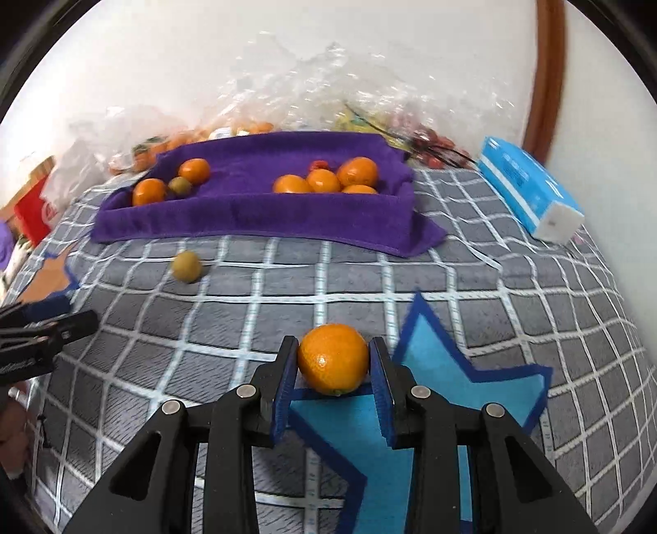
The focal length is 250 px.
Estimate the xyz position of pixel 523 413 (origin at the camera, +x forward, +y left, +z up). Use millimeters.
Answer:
(96, -105, -74)

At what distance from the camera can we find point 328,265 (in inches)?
6.61

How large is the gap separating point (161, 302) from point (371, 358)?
149 mm

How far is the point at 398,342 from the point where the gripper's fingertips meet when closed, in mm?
36

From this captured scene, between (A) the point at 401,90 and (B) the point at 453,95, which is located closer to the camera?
(A) the point at 401,90

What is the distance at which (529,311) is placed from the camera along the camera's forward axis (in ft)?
0.451

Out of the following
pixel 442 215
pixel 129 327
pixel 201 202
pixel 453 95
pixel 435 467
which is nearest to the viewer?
pixel 435 467

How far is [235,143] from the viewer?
322 mm

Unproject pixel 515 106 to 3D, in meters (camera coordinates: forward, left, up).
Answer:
(0.348, -0.400, 0.383)

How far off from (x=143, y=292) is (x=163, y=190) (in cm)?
13.6

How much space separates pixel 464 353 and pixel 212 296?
0.165m

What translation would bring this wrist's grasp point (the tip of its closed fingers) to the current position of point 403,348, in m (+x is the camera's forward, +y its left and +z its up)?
(0.005, -0.038, -0.002)

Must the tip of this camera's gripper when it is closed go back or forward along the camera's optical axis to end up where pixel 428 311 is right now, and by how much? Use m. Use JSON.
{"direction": "forward", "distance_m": 0.019}

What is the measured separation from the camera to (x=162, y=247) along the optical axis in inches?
7.52

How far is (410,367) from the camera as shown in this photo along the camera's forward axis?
0.414ft

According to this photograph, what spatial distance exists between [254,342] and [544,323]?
0.636ft

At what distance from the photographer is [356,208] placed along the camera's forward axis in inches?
7.24

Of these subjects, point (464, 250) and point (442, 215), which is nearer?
point (464, 250)

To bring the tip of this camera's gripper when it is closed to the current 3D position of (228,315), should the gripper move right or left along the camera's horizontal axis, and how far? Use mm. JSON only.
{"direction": "left", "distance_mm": 67}

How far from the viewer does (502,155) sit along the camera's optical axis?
0.792 feet

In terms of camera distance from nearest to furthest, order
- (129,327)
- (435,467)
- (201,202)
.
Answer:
(435,467)
(129,327)
(201,202)

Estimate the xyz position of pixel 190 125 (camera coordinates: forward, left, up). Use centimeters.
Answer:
(41.9, 31.9, 34.4)

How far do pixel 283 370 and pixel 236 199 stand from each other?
0.147 m

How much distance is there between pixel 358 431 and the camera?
0.100m

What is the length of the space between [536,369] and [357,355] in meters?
0.115

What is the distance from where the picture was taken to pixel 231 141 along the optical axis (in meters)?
0.321

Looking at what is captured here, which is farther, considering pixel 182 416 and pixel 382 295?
pixel 382 295
